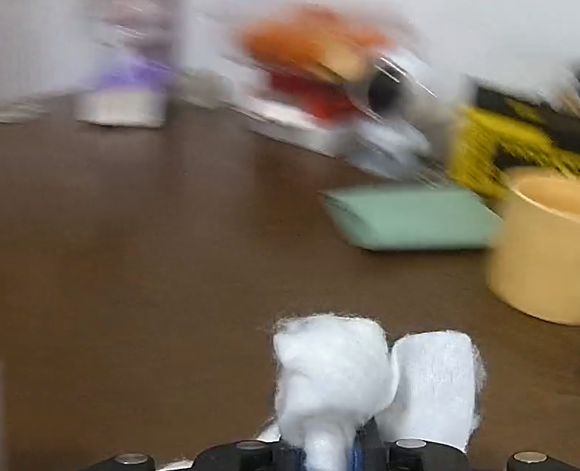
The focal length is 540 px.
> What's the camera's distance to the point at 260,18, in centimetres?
62.9
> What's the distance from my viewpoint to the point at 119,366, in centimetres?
27.9
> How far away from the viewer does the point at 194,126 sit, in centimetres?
72.3
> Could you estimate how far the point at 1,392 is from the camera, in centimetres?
25.3
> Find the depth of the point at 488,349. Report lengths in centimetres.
29.8
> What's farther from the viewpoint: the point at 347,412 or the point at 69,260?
point at 69,260
